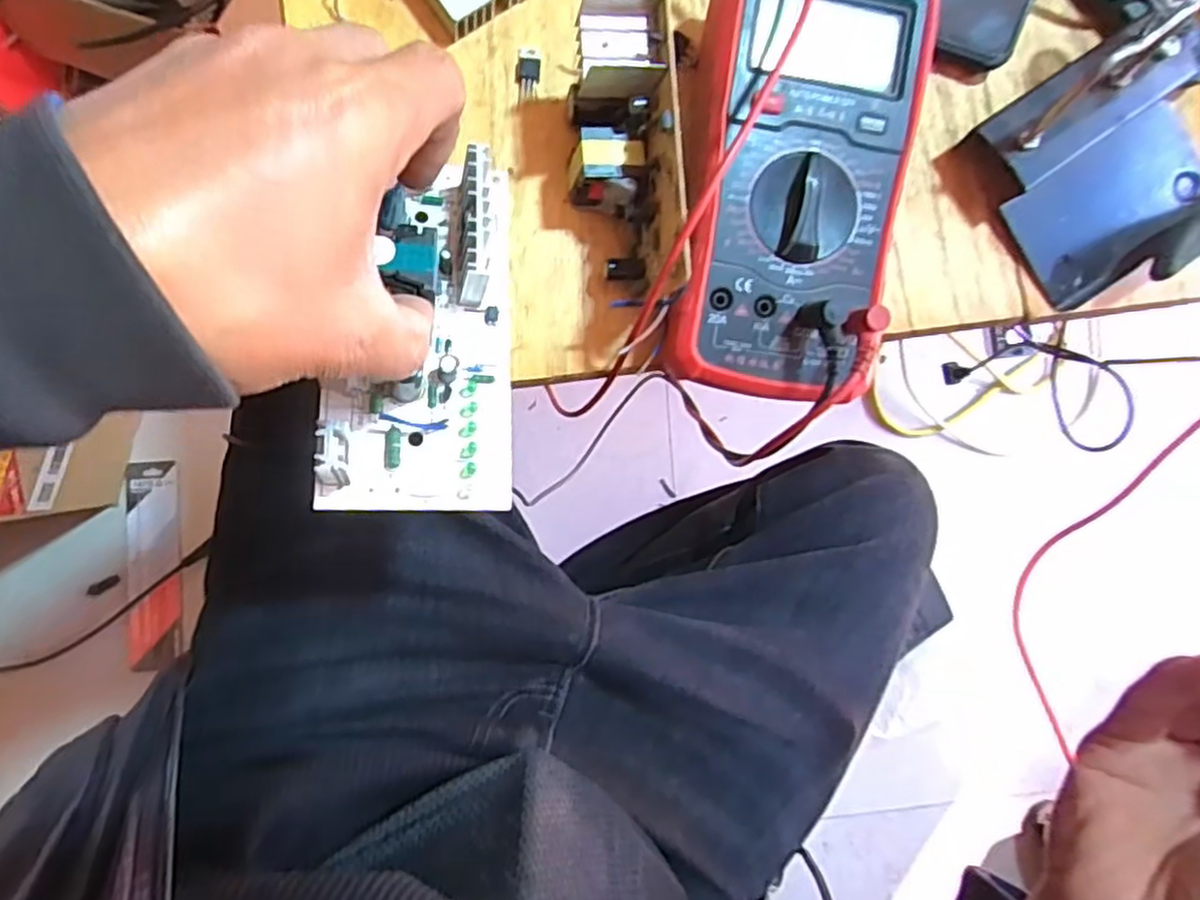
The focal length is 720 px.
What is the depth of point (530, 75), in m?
0.326
